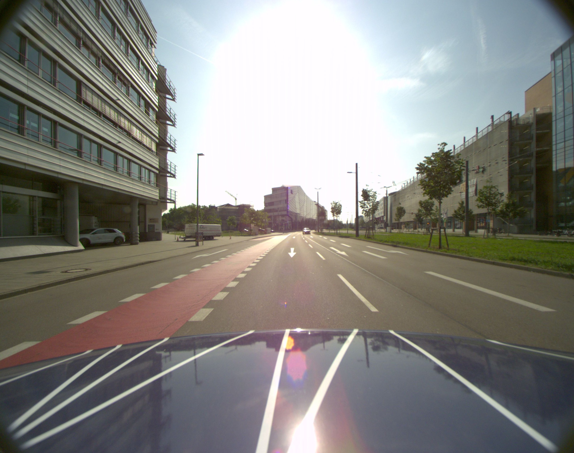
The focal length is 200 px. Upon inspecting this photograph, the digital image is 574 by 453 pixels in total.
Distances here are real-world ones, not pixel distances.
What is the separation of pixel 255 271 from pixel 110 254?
36.1 feet

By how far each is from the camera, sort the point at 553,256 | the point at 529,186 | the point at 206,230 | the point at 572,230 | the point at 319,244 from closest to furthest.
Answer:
1. the point at 553,256
2. the point at 319,244
3. the point at 206,230
4. the point at 572,230
5. the point at 529,186

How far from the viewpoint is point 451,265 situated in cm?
807

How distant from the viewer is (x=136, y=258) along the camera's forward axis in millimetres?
11272

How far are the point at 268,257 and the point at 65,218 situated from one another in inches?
490

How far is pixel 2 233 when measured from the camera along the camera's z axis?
31.2 ft

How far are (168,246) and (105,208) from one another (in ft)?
34.7

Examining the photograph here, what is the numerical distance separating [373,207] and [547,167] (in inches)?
1634

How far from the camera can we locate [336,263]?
9061 millimetres

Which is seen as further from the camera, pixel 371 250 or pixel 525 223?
pixel 525 223

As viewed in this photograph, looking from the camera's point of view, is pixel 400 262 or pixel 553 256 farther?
pixel 553 256

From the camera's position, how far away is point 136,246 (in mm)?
17335

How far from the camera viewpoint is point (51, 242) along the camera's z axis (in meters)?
11.4

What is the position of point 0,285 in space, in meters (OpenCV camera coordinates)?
(-8.37, 1.66, 5.86)

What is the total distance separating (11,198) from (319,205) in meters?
50.8

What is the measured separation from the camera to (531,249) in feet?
44.6

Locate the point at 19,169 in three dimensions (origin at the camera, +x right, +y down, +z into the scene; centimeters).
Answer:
(-1231, -271, 923)

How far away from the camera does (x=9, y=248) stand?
9.42 m

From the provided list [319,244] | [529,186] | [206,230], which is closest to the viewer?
[319,244]

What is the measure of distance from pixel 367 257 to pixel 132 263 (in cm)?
1173

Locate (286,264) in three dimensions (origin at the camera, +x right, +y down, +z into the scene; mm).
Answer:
(-85, 1615, 9146)

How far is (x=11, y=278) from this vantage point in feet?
21.7

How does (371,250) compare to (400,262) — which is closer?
(400,262)
